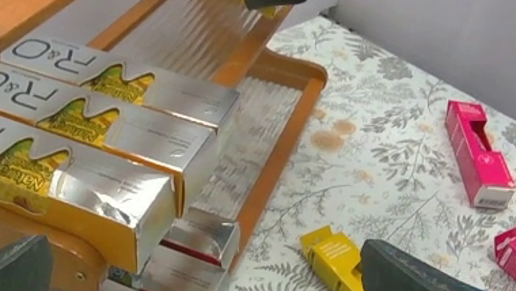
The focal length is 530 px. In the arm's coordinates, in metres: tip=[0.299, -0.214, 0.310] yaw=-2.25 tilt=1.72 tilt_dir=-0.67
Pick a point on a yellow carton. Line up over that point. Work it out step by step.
Yellow carton: at (333, 254)
Going straight down, the gripper lands: below the picture
Error right in the picture ≈ 0.126 m
Error up in the picture ≈ 0.221 m
Picture right, in the arm's axes = (cos(yaw), sin(yaw)) = (cos(-2.25), sin(-2.25)) = (-0.628, -0.778)
Picture up, in the arm's axes = (-sin(yaw), cos(yaw)) = (0.778, -0.628)
Move = error right × picture right + error up × picture up = 0.126 × (-0.628, -0.778) + 0.221 × (0.778, -0.628) = (0.093, -0.237) m
Goal = tip + move = (0.299, -0.214) + (0.093, -0.237) = (0.392, -0.451) m
Length of the move = √(0.093² + (-0.237)²) = 0.255 m
Lined up already (within 0.02 m)? 0.255 ≥ 0.02, so no
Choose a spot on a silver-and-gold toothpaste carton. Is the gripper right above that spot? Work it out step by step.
Silver-and-gold toothpaste carton: at (82, 191)
Going straight down, the gripper lands: below the picture
Error right in the picture ≈ -0.063 m
Error up in the picture ≈ 0.115 m
Picture right, in the arm's axes = (cos(yaw), sin(yaw)) = (cos(-2.25), sin(-2.25)) = (-0.628, -0.778)
Picture up, in the arm's axes = (-sin(yaw), cos(yaw)) = (0.778, -0.628)
Move = error right × picture right + error up × picture up = -0.063 × (-0.628, -0.778) + 0.115 × (0.778, -0.628) = (0.129, -0.023) m
Goal = tip + move = (0.299, -0.214) + (0.129, -0.023) = (0.428, -0.237) m
Length of the move = √(0.129² + (-0.023)²) = 0.131 m
Lined up (within 0.02 m)? 0.131 ≥ 0.02, so no
